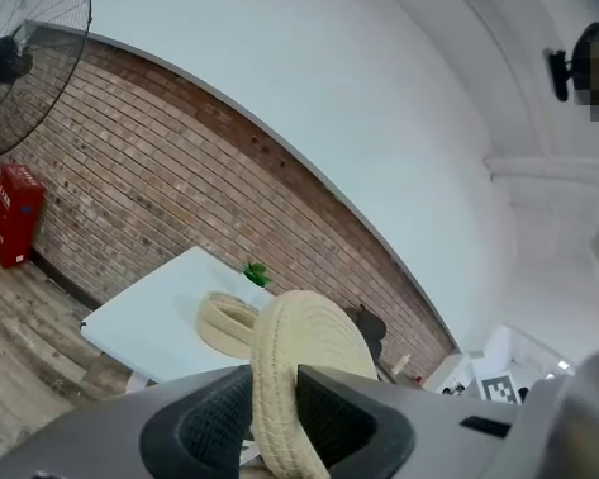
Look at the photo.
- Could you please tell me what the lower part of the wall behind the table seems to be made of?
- It seems to be made of bricks.
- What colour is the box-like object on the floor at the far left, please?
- Red
- Please report the distance between the lens and the spot at pixel column 436, row 238. Report lengths in inches. Return JSON.
- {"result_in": 50.6}
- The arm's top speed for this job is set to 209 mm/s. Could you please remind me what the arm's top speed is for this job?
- The arm's top speed is set to 209 mm/s.
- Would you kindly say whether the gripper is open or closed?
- Closed around an object
